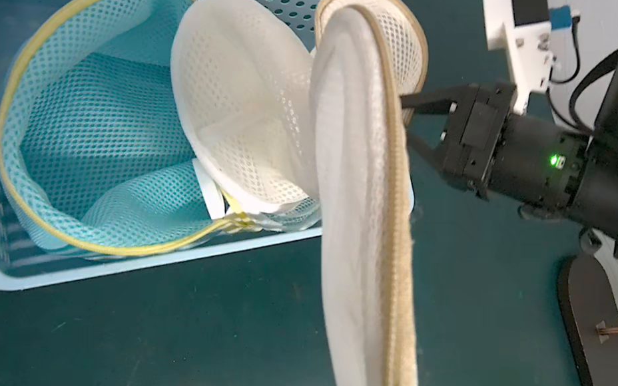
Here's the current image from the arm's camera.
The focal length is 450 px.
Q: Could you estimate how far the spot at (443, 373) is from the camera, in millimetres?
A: 462mm.
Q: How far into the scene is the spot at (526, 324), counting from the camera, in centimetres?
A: I'd estimate 53.7cm.
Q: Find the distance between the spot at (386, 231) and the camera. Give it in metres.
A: Around 0.092m.
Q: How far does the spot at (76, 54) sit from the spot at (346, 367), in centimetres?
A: About 25.5cm apart.
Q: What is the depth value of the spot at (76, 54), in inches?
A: The spot at (76, 54) sits about 11.4in away.
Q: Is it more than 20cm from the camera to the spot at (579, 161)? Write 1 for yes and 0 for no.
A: 1
